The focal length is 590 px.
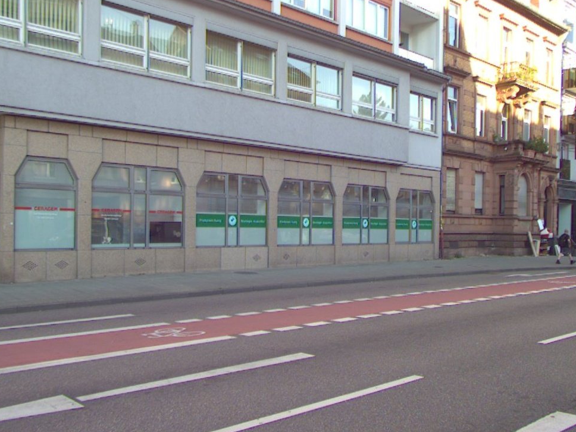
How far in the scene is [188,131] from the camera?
17340 millimetres

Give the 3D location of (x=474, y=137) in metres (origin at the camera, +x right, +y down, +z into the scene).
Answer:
(9.12, -3.71, 29.58)

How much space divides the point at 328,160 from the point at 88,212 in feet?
31.7

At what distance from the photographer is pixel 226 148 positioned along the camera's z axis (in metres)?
18.7

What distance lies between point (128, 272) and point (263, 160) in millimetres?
6023

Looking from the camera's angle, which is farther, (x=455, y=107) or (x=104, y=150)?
(x=455, y=107)

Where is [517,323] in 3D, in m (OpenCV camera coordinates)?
(3.74, 1.69, 9.81)

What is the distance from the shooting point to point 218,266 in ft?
60.7

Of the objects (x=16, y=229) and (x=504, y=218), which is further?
(x=504, y=218)

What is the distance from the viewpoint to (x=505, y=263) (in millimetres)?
25419

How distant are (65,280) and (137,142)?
14.1 ft

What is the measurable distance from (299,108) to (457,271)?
8.21m

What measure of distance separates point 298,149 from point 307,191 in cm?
182

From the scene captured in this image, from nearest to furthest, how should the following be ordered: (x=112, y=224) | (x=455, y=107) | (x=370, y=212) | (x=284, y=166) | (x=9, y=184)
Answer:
(x=9, y=184), (x=112, y=224), (x=284, y=166), (x=370, y=212), (x=455, y=107)

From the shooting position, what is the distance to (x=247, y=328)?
9146mm

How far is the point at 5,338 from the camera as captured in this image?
8212mm

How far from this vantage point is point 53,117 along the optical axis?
14.9m

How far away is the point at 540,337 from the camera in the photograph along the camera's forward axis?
844 centimetres

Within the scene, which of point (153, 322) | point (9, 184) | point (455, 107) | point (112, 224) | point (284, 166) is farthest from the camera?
point (455, 107)

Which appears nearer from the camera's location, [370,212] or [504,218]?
[370,212]

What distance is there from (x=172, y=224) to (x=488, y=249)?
737 inches

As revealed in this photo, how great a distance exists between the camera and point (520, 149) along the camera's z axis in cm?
3018

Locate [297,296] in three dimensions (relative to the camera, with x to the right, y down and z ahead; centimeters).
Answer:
(20, 178, 1362)
